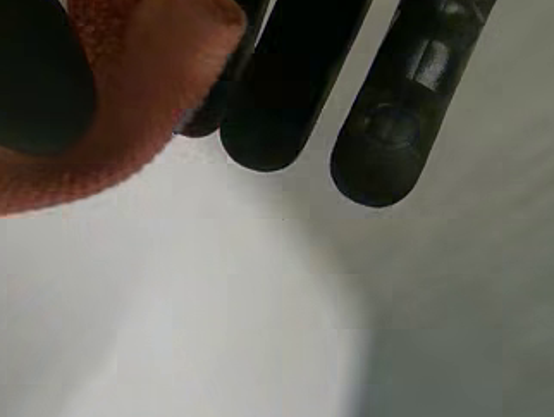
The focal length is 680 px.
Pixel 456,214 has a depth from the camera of 25.8 inches.
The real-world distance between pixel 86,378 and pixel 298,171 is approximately 14.7 inches.
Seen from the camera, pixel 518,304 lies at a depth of 26.2 inches.
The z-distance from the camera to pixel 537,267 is 25.6 inches.
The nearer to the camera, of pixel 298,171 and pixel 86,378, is pixel 86,378.
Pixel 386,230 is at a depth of 26.8 inches.
